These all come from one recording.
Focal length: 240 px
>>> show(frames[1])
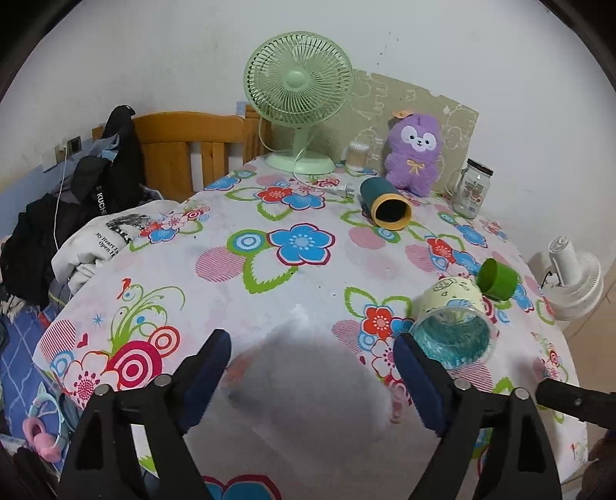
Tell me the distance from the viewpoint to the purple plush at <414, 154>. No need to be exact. 476 millimetres
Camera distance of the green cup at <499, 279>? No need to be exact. 239 millimetres
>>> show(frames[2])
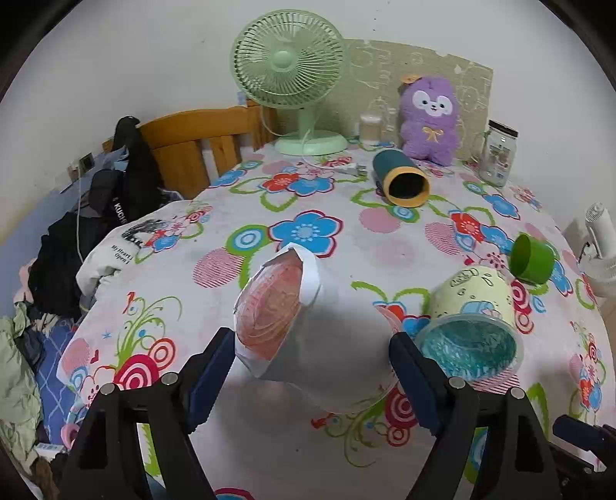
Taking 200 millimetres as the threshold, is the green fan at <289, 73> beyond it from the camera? yes
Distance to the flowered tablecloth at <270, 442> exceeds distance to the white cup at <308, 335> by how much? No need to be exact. 35 millimetres
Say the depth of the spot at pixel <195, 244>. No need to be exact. 271 millimetres
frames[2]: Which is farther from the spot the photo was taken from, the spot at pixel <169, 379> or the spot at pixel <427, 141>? the spot at pixel <427, 141>
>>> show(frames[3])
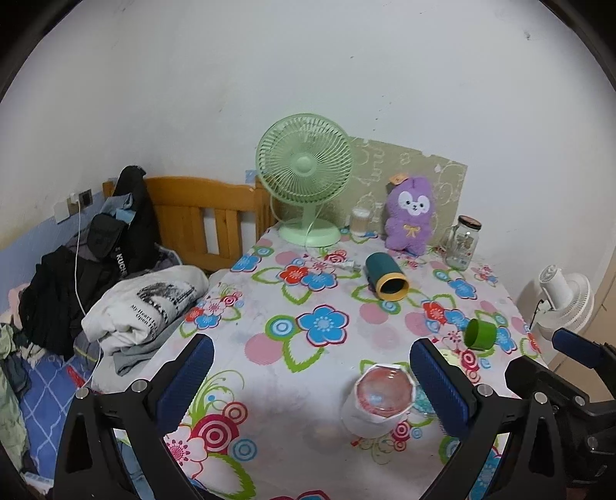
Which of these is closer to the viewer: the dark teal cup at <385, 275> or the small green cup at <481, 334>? the small green cup
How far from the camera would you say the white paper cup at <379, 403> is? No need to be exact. 191 millimetres
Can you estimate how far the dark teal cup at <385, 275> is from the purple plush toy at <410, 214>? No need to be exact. 261 millimetres
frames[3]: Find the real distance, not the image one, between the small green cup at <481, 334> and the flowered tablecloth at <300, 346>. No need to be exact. 298 millimetres
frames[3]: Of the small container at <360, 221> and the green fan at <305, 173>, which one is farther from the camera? the small container
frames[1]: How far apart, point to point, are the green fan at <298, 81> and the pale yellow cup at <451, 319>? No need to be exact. 451 millimetres
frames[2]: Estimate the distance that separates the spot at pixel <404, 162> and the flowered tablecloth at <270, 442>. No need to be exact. 346 millimetres
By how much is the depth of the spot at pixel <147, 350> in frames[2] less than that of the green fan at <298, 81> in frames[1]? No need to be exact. 168 millimetres
